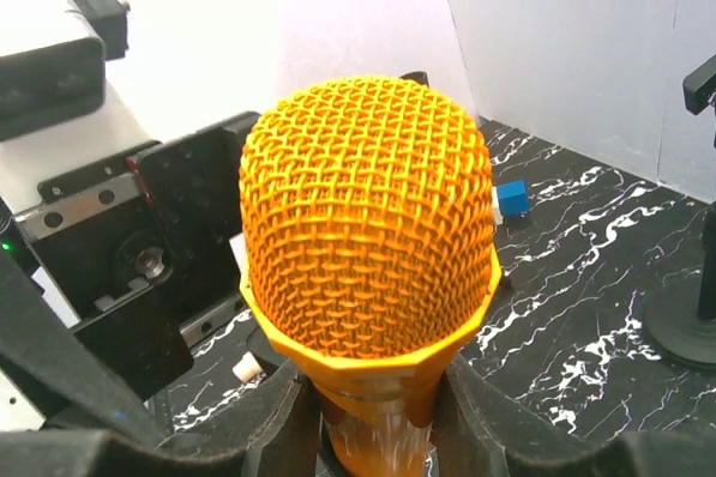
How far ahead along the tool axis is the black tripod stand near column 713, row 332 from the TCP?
17.0 cm.
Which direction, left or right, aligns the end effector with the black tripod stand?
Right.
